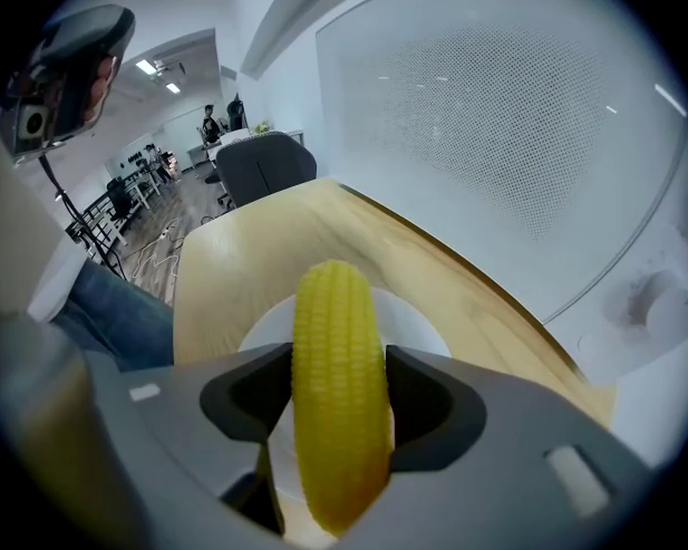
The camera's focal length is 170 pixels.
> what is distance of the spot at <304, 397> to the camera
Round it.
7 cm
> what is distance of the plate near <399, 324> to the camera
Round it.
12 cm
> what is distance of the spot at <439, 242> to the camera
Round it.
18 cm
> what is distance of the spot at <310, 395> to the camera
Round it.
7 cm
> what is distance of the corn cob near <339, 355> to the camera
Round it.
8 cm
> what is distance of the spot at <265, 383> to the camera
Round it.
6 cm
